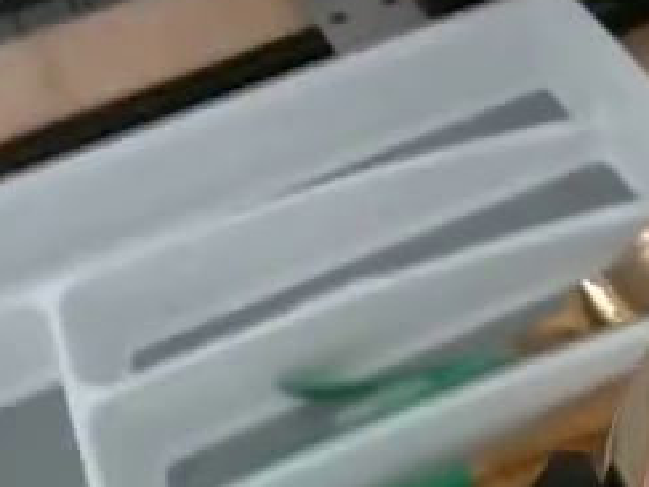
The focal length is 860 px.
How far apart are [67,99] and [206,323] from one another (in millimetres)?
184

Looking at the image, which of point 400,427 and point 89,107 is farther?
point 89,107

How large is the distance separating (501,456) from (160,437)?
5.21 inches

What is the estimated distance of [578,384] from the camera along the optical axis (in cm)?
31.5

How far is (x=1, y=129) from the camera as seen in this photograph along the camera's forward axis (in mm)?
507

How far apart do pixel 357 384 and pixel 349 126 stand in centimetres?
12.7

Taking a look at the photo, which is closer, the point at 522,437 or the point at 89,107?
the point at 522,437

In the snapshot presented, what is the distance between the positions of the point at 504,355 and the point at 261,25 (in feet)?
0.864

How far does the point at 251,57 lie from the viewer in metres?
0.492

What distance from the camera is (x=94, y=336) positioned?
366mm

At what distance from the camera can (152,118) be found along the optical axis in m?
0.473

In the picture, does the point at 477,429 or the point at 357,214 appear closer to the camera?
the point at 477,429

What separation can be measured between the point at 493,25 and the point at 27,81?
26.2 cm

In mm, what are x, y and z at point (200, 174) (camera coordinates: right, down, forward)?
(-51, -29, 405)

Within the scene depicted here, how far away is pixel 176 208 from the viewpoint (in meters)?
0.404

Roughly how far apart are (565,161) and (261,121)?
0.454 ft

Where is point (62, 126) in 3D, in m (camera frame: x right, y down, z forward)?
(-0.127, -0.057, 0.486)

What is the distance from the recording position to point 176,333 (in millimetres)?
385

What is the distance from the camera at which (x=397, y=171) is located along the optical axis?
388 mm

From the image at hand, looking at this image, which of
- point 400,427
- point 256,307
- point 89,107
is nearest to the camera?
point 400,427

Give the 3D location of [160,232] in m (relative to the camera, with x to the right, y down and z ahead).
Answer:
(-0.068, -0.003, 0.403)

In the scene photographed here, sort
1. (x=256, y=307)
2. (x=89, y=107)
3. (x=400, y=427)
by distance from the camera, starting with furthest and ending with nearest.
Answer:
(x=89, y=107) > (x=256, y=307) > (x=400, y=427)

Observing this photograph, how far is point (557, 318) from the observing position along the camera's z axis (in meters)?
0.346
